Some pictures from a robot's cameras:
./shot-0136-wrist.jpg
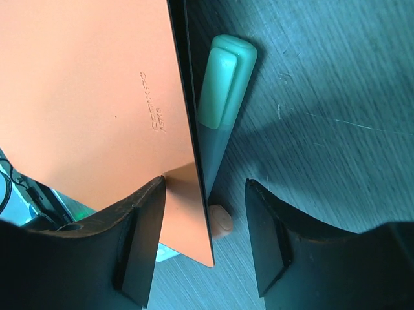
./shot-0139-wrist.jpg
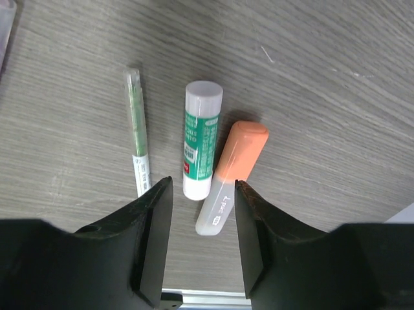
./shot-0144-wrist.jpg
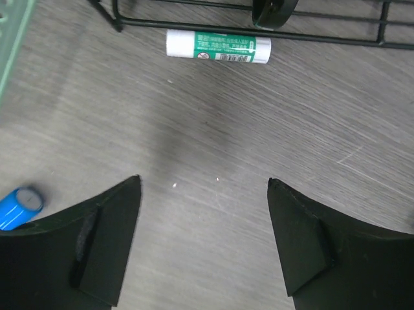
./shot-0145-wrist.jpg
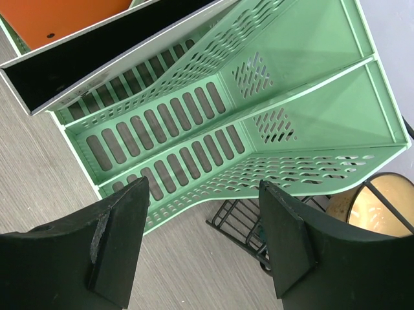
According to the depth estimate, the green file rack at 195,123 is 431 millimetres from the camera.
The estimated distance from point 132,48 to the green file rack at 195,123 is 320 millimetres.
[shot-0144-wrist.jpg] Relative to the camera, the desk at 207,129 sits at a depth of 222 millimetres.
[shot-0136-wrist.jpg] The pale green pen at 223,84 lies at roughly 123 millimetres from the camera.
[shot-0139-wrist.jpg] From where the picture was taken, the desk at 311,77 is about 148 millimetres away.
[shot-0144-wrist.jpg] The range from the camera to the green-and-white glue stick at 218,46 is 191 millimetres.
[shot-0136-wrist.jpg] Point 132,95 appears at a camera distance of 130 millimetres.
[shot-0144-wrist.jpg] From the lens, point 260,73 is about 216 millimetres away.
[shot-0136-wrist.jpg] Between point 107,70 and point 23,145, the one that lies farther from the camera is point 23,145.
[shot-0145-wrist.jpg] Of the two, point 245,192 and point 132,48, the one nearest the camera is point 132,48.
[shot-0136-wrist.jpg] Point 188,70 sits 115 millimetres from the camera.
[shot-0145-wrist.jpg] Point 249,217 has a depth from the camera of 462 millimetres.
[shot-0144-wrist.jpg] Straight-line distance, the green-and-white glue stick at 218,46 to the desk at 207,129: 67 millimetres.
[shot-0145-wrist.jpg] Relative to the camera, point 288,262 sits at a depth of 94 millimetres.
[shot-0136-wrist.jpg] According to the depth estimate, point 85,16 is 121 millimetres from the camera.
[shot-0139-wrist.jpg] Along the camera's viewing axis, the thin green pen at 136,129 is 144 millimetres out.
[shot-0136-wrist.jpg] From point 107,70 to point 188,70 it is 47 millimetres.
